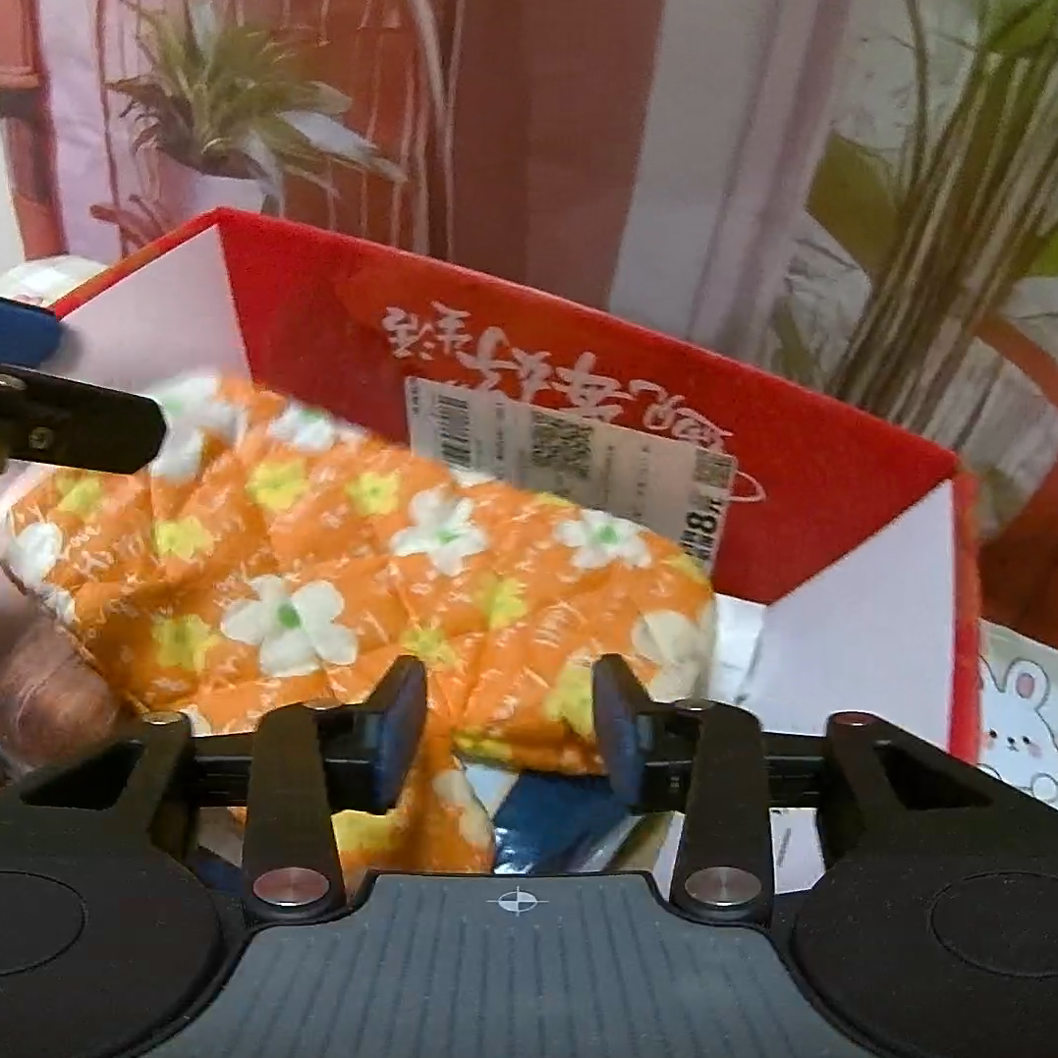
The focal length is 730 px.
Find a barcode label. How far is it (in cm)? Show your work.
Location: (574, 451)
Edges: (405, 379), (726, 514)
Span in pixels = sqrt((726 - 405)^2 + (514 - 379)^2) = 348 px
Physical span: about 13.6 cm
Depth = focal length * physical span / span in pixels = 730 * 13.6 / 348 = 28.5 cm
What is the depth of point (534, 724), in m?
0.205
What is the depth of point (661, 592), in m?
0.230
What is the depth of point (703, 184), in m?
0.363
